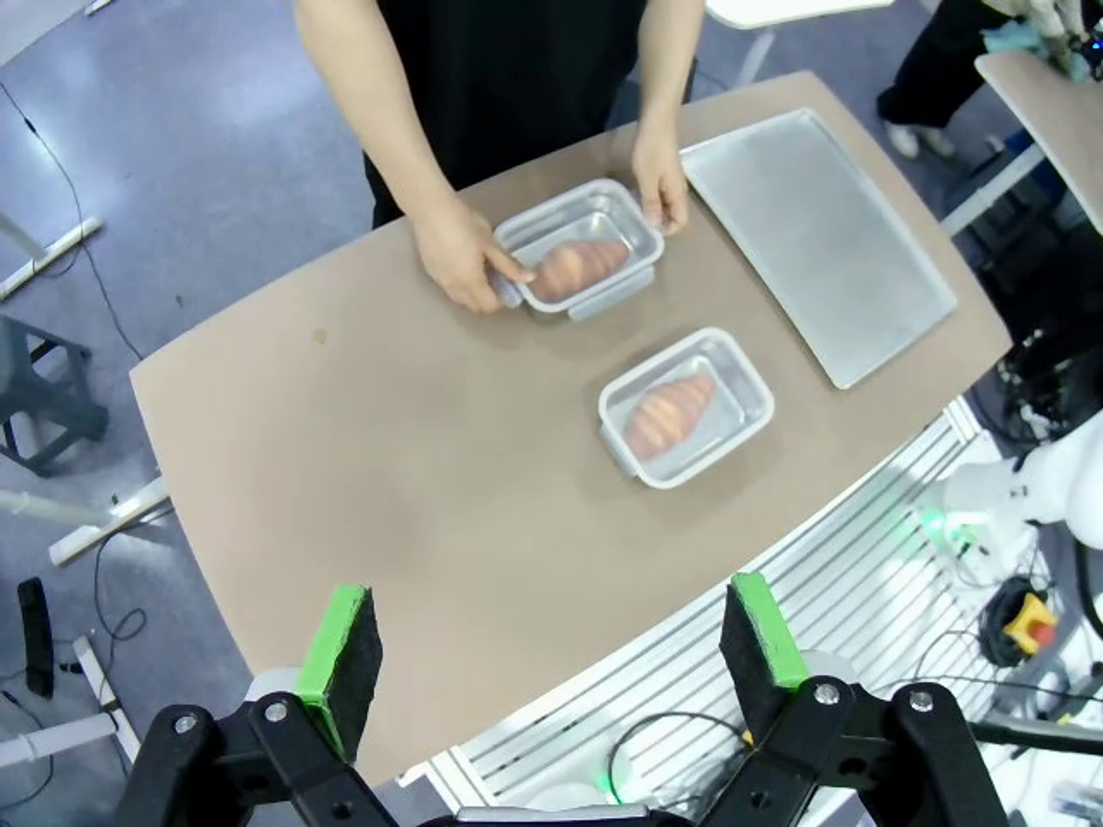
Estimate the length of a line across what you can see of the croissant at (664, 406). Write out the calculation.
Real size ≈ 6.7 cm
Edges: (649, 391), (690, 432)
Size in the image = sqrt((690 - 649)^2 + (432 - 391)^2) = 58 px
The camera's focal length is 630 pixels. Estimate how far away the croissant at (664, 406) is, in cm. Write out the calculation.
Depth = focal length * real size / size in the image = 630 * 6.7 / 58 = 72.8 cm
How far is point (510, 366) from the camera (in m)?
0.738
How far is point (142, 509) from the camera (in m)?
1.473
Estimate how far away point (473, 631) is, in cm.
65.9
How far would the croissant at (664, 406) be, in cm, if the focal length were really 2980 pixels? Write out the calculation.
Depth = focal length * real size / size in the image = 2980 * 6.7 / 58 = 344.2 cm
